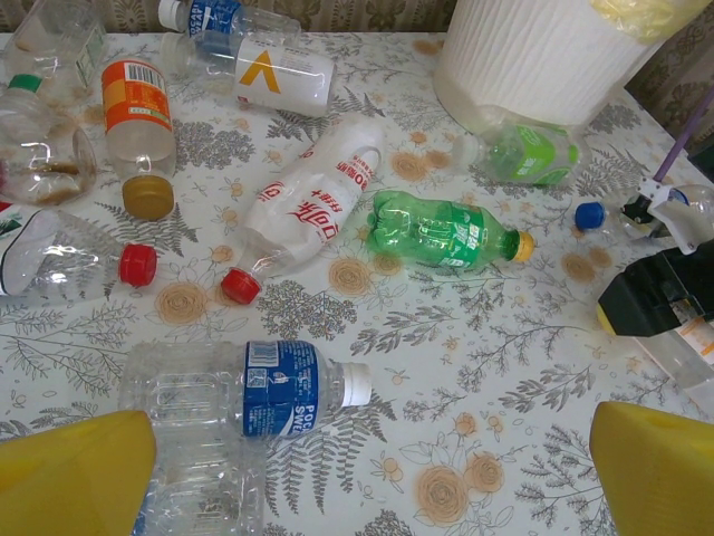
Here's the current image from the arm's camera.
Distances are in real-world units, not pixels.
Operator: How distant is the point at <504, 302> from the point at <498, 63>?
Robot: 27.0 cm
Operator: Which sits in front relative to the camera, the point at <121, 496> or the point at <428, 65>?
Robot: the point at <121, 496>
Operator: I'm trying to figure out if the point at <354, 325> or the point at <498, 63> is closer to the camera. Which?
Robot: the point at <354, 325>
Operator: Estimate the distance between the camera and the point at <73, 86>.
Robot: 41.8 cm
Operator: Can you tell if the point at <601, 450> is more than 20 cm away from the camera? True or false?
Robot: false
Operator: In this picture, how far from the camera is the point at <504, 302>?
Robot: 43.1 cm
